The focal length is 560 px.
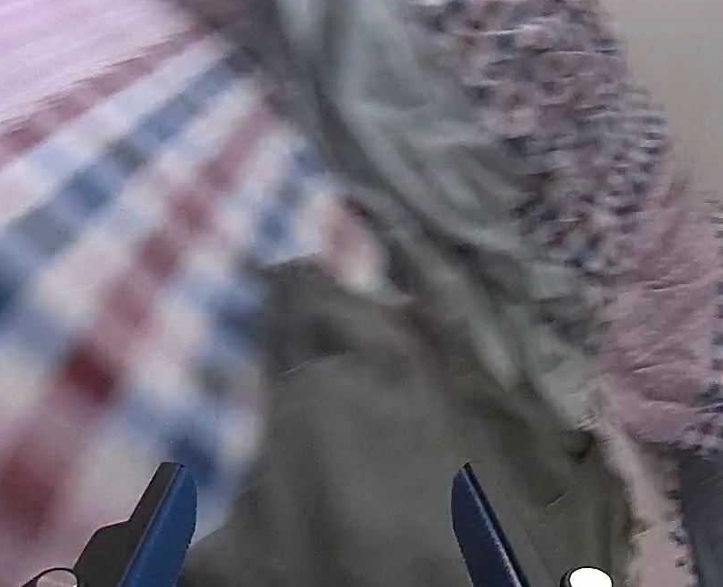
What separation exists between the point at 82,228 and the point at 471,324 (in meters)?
0.31

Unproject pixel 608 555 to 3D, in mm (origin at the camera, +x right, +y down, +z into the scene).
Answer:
(234, 237, 438)

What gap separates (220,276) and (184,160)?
8.7 centimetres

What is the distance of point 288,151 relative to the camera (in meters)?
0.43

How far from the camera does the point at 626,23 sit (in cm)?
111.0

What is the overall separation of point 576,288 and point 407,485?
48.1 centimetres

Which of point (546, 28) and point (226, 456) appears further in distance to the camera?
point (546, 28)

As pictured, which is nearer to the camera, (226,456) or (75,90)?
(226,456)

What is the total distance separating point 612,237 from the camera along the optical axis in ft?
2.69

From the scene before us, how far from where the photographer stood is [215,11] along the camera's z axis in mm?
464

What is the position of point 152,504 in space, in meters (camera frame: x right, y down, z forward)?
(-0.039, 0.040, 0.095)

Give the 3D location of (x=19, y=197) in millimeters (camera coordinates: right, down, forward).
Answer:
(-145, -44, 203)

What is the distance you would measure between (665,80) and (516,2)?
71.2 cm

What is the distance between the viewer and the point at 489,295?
1.579ft

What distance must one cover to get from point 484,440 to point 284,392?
204mm

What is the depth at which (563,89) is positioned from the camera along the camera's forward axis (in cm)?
80.4

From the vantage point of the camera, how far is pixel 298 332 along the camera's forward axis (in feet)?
0.96

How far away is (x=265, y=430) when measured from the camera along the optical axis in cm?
21.7

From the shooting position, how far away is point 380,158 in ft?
1.55

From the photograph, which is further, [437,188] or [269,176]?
[437,188]

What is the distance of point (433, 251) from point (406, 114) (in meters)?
0.19

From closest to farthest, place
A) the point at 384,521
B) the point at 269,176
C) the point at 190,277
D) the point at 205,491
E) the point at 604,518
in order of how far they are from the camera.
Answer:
the point at 205,491
the point at 384,521
the point at 190,277
the point at 269,176
the point at 604,518

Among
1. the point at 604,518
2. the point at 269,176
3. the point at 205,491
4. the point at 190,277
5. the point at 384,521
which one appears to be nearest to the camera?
the point at 205,491
